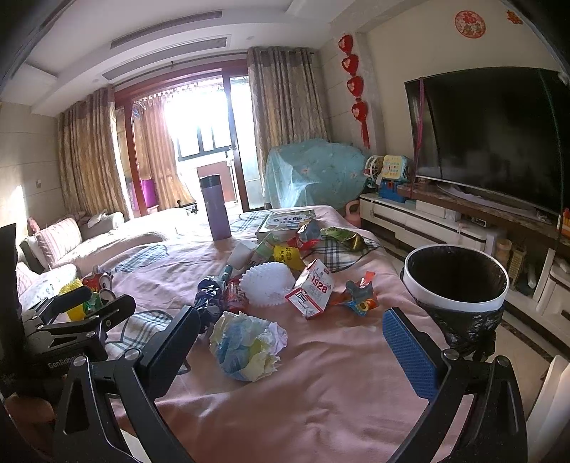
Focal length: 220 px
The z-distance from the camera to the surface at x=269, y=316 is 0.308 meters.
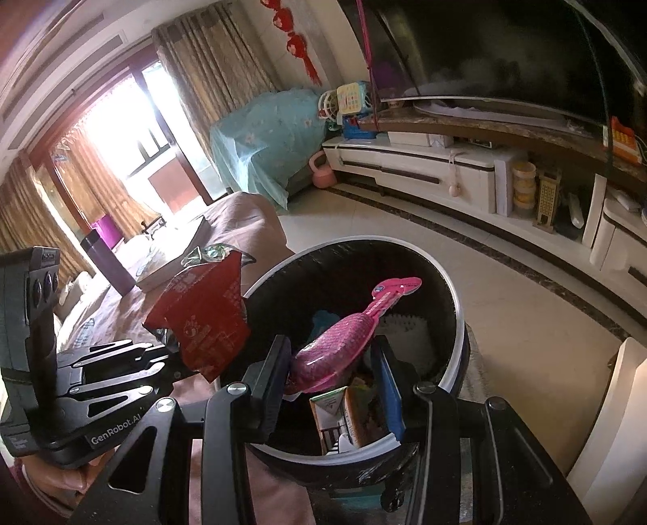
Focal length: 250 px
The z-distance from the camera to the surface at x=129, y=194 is 2.674 meters.
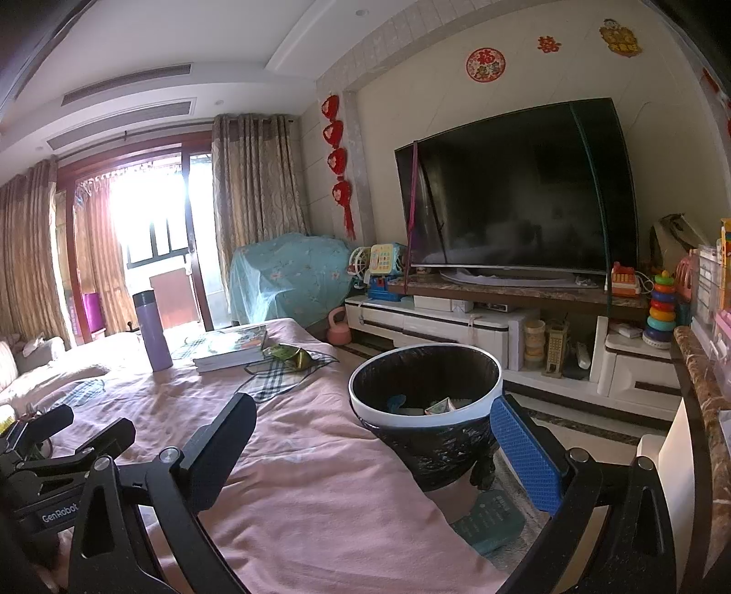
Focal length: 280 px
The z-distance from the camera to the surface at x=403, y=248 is 1.701 meters.
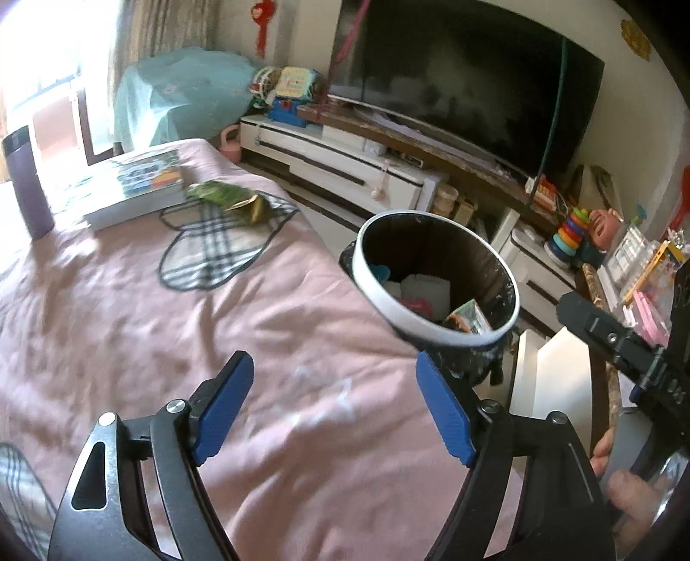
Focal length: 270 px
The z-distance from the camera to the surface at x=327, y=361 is 0.206 meters.
